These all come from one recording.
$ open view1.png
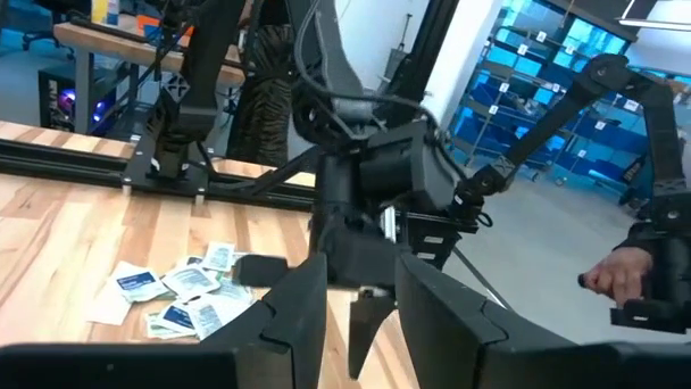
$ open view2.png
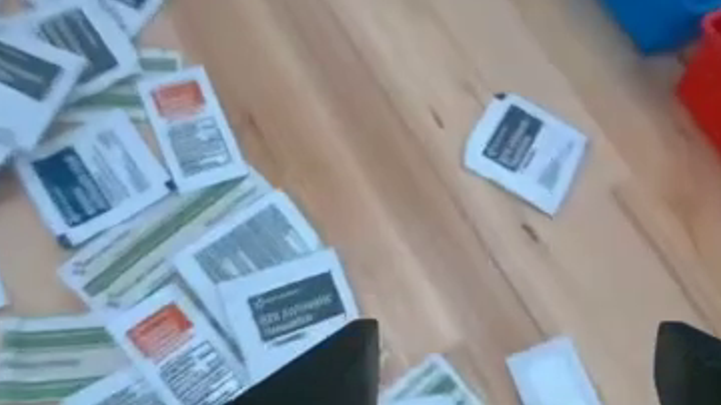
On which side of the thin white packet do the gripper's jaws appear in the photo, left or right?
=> left
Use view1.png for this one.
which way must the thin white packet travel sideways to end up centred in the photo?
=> right
